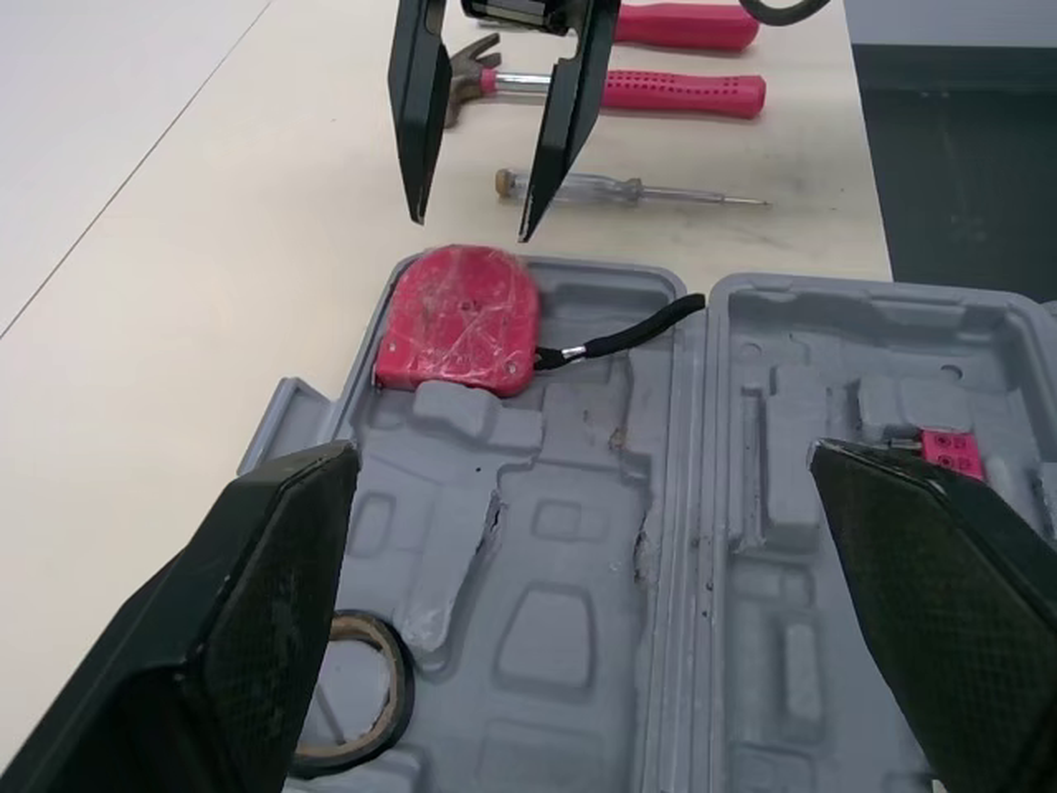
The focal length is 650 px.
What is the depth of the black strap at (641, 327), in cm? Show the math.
True size ≈ 6.6 cm
Edge pixels: (535, 365), (704, 306)
Apparent size = √((704 − 535)² + (365 − 306)²) = 179 px
Depth = focal length × true size ÷ apparent size = 650 × 6.6 ÷ 179 = 24.0 cm
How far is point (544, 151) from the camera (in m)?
0.195
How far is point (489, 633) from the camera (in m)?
0.196
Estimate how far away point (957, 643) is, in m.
0.068
